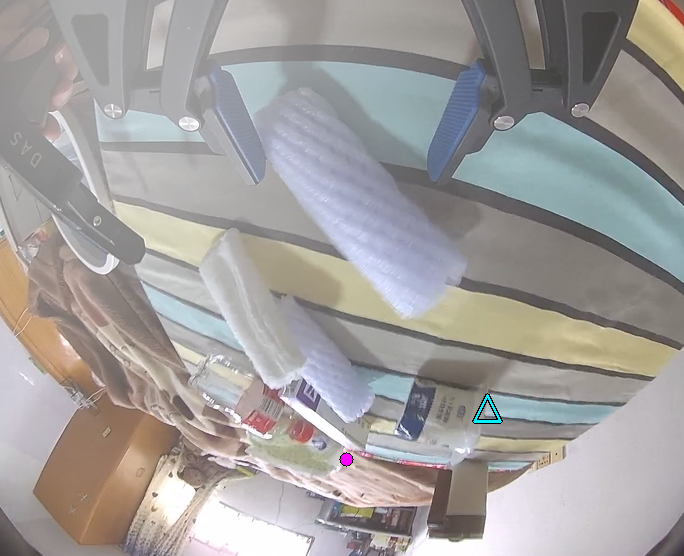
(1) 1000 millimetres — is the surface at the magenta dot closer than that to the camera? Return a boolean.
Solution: true
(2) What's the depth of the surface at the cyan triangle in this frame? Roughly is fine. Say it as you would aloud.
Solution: two hundred twenty-five millimetres
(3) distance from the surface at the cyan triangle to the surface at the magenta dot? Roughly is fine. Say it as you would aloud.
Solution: four hundred eighty-two millimetres
